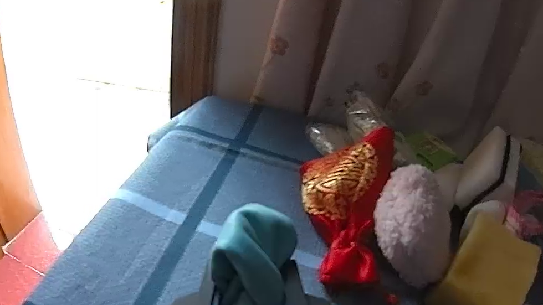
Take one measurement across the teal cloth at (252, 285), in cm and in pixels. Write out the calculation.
Real size ≈ 2.1 cm
Endpoints: (213, 282), (284, 289)
Size in pixels = √((284 - 213)² + (289 - 282)²) = 71 px
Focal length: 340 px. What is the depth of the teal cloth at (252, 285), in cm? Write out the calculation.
Depth = focal length · real size / size in pixels = 340 · 2.1 / 71 = 10.1 cm
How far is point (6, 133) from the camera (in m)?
0.964
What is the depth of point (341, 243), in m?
0.196
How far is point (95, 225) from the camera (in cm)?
20.6
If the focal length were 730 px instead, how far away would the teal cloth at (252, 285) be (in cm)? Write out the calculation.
Depth = focal length · real size / size in pixels = 730 · 2.1 / 71 = 21.6 cm
